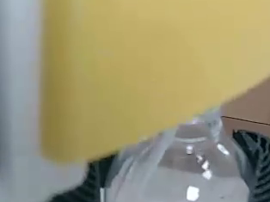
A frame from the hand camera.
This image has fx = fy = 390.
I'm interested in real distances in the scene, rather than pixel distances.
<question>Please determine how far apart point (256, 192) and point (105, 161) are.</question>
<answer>Roughly 4 centimetres in a straight line.</answer>
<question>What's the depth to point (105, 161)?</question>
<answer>11 centimetres.</answer>
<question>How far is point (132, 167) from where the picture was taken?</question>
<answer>11 centimetres.</answer>
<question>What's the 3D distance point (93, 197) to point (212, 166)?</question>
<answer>roughly 3 centimetres</answer>
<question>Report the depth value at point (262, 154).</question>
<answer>I'd estimate 11 centimetres.</answer>
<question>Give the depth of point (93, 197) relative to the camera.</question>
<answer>Its depth is about 10 centimetres.</answer>
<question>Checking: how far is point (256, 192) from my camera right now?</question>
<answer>10 centimetres, roughly.</answer>
